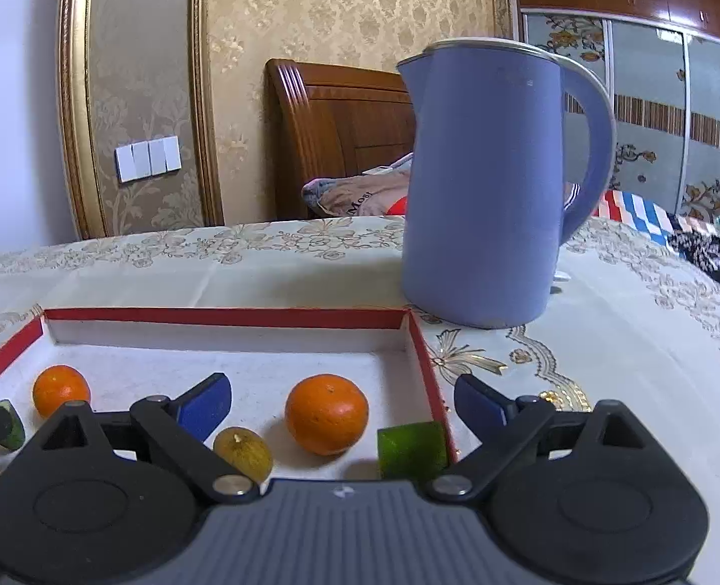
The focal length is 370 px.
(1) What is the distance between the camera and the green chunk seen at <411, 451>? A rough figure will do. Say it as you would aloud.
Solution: Fifteen centimetres.
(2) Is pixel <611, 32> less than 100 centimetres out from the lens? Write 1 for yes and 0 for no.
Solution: 0
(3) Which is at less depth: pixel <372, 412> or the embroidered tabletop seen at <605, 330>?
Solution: Pixel <372, 412>.
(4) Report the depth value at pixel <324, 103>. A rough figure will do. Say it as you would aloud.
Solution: One hundred thirteen centimetres.
